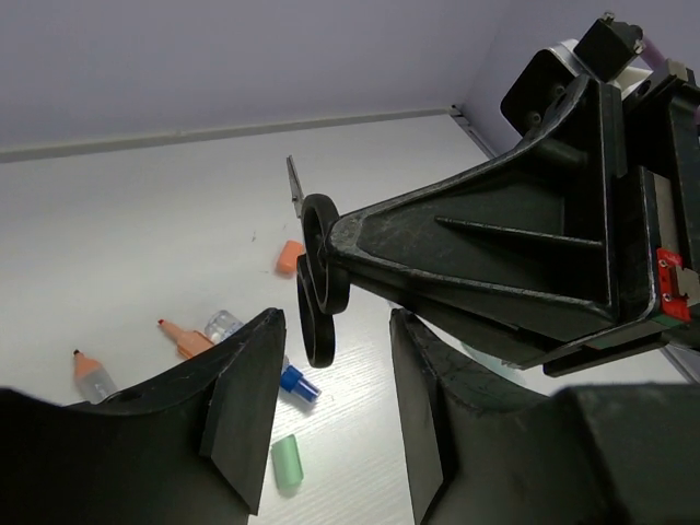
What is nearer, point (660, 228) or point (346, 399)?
point (660, 228)

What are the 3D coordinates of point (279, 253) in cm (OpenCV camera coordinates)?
(-9.0, -1.9, 52.2)

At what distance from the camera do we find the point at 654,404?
33mm

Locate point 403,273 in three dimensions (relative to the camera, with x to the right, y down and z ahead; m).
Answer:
(0.014, 0.001, 0.119)

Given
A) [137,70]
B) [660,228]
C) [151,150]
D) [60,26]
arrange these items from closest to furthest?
[660,228], [60,26], [137,70], [151,150]

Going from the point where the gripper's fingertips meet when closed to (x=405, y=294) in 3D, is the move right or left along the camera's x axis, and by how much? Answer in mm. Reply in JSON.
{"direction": "right", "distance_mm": 21}

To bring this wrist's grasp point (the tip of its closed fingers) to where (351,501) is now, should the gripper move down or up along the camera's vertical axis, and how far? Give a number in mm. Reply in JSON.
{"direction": "down", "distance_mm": 191}

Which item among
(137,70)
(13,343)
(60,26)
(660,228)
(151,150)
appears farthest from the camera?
(151,150)

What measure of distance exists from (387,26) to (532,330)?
648 mm

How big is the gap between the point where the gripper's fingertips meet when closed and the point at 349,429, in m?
0.30

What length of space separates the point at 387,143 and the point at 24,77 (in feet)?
1.60

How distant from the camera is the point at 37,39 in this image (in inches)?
18.33

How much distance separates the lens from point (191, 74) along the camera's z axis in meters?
0.57

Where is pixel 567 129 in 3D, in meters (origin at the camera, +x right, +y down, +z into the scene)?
(0.078, -0.050, 0.154)

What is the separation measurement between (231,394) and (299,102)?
26.27 inches

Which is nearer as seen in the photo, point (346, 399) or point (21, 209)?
point (346, 399)

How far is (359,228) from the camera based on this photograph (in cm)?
12.3

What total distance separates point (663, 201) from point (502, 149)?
2.423ft

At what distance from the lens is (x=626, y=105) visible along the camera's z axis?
15.3cm

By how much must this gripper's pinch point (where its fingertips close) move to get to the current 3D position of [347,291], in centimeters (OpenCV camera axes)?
(0.4, -0.9, -2.2)

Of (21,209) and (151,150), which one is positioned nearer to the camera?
(21,209)

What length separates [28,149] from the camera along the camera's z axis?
543 mm

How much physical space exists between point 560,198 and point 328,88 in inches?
24.18

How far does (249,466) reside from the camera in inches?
3.91

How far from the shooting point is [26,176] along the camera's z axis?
501mm

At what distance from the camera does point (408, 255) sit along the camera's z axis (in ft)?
0.40

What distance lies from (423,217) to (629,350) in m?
0.07
